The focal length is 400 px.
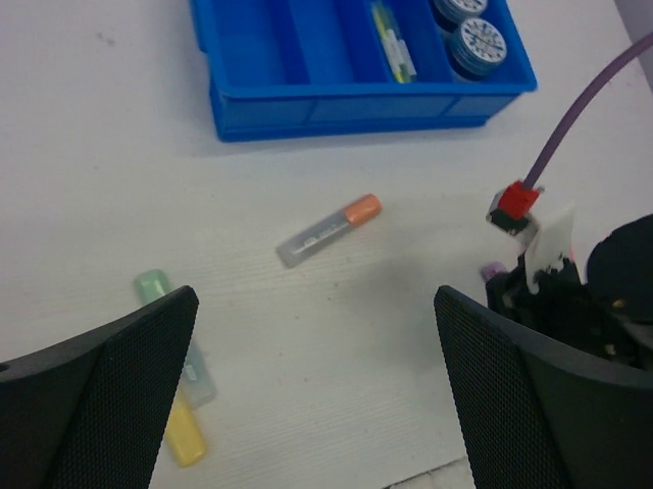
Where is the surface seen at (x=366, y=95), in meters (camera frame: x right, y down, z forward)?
(0.031, -0.138, 0.360)

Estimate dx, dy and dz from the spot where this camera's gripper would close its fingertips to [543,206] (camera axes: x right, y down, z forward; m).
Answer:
(0.157, -0.054, 0.130)

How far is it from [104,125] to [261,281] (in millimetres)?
202

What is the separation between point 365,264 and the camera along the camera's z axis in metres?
0.405

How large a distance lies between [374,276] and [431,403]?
13.6 cm

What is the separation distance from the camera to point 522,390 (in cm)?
8.3

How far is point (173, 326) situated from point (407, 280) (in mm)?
315

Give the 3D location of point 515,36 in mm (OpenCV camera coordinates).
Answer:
(207, -240, 446)

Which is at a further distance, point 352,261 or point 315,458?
point 352,261

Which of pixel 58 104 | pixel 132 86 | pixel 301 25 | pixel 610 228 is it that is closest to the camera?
pixel 58 104

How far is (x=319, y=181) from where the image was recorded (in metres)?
0.413

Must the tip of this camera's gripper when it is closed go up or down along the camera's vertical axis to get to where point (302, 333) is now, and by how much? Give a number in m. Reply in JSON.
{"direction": "down", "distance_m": 0.055}

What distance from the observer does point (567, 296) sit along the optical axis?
0.904ft

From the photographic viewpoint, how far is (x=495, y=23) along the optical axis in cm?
45.6

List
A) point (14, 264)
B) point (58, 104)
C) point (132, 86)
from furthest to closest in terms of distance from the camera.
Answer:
point (132, 86) → point (58, 104) → point (14, 264)

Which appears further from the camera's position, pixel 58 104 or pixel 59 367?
pixel 58 104

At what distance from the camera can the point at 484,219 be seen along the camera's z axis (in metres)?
0.467

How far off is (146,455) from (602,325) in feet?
0.885

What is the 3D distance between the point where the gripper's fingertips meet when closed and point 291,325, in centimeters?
22.4

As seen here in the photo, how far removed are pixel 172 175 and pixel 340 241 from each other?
17.1 cm

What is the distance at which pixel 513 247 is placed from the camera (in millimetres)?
471

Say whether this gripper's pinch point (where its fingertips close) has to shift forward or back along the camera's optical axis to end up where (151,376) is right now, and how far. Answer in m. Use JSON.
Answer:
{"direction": "back", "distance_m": 0.036}

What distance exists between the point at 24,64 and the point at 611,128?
2.400ft

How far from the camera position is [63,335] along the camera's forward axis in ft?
1.009

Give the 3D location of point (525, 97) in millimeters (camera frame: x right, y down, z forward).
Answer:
(268, -209, 547)

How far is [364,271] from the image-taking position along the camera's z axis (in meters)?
0.402
